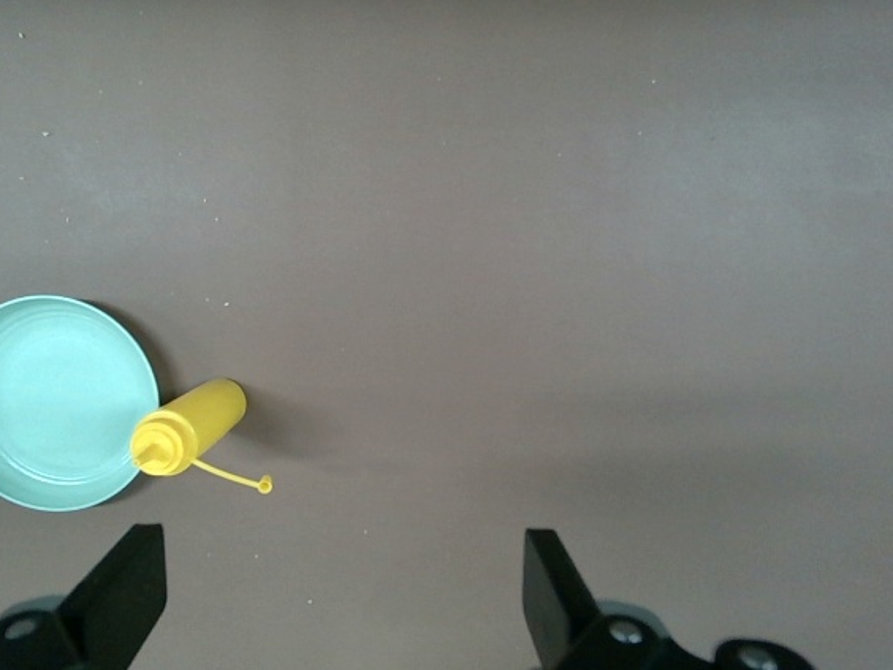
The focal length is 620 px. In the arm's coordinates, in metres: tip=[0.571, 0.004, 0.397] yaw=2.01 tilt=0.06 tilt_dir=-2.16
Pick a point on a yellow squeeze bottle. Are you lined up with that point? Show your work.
Yellow squeeze bottle: pixel (170, 439)
Where the gripper would land: (388, 358)
Error right in the image ≈ -0.146 m
Error up in the image ≈ -0.035 m
Image right, in the arm's axes = (cos(yaw), sin(yaw)) = (cos(2.01), sin(2.01)) = (-0.425, 0.905)
Image up, in the arm's axes = (-sin(yaw), cos(yaw)) = (-0.905, -0.425)
Move = error right * image right + error up * image up = -0.146 * (-0.425, 0.905) + (-0.035) * (-0.905, -0.425) = (0.094, -0.117) m
Target = tip + move = (0.571, 0.004) + (0.094, -0.117) = (0.665, -0.113) m
Length of the move = sqrt(0.094^2 + (-0.117)^2) = 0.150 m
Lined up (within 0.02 m)? 0.150 >= 0.02, so no
